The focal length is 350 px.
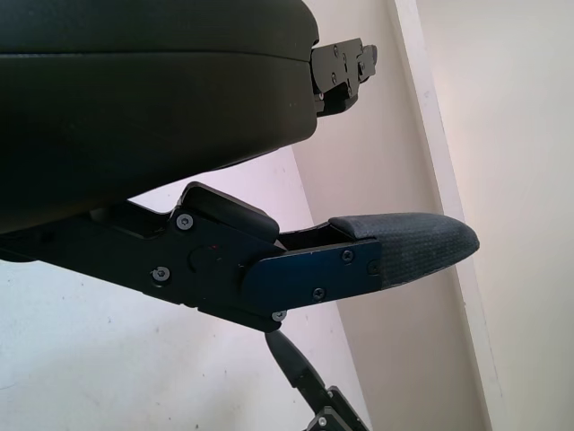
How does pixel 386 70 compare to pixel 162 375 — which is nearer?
pixel 162 375

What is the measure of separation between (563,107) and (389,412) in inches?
24.74

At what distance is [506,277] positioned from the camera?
61.8 centimetres

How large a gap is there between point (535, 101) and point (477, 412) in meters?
0.56

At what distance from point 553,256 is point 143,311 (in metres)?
0.65

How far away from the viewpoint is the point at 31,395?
0.18 m

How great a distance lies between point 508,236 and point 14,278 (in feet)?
2.19

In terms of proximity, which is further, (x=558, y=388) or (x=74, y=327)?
(x=558, y=388)

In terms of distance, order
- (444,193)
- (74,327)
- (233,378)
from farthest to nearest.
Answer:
(444,193) → (233,378) → (74,327)

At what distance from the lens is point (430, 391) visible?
0.67 meters

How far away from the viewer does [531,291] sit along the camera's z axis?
2.018 ft

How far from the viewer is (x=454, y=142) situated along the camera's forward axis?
576 millimetres

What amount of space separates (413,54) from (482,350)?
0.50 m

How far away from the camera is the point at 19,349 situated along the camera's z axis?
18.4 centimetres

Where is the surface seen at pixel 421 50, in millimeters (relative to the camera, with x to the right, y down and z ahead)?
(190, -226, 490)

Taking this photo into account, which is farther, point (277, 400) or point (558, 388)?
point (558, 388)

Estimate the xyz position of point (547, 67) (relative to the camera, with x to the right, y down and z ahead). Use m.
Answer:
(0.387, -0.214, 0.516)

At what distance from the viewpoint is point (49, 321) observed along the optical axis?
201mm

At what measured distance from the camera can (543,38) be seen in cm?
50.8

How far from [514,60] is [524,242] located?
0.968 ft

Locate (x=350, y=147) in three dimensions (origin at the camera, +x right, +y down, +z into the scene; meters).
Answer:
(0.109, -0.110, 0.600)

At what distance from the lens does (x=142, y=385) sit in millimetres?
246

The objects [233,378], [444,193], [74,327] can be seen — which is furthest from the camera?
[444,193]
